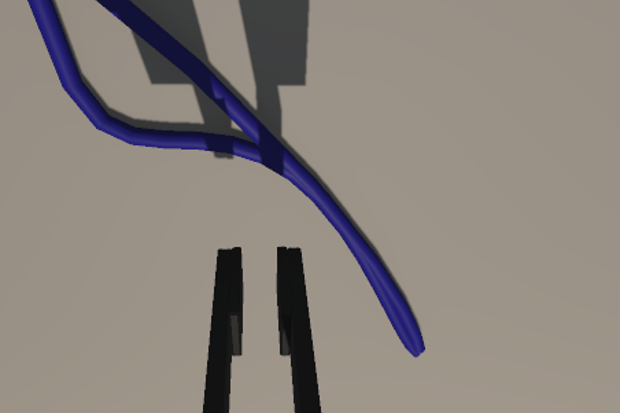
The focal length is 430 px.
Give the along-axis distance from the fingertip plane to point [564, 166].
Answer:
approximately 1.4 inches
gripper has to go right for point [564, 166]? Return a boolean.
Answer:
true
